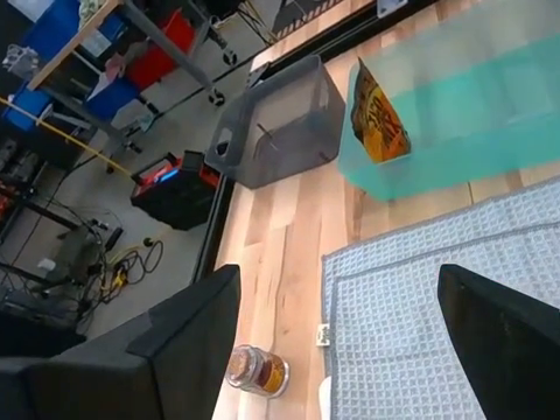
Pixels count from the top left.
<question>how wide the container at [268, 114] is?</question>
<answer>21.0 centimetres</answer>
<question>How far is the orange-brown taco seasoning packet at [379, 132] from me, looking through this camera?</question>
<answer>39.2 centimetres</answer>
<question>From the camera, how far is the container at [268, 114]?</question>
<answer>64.0 centimetres</answer>
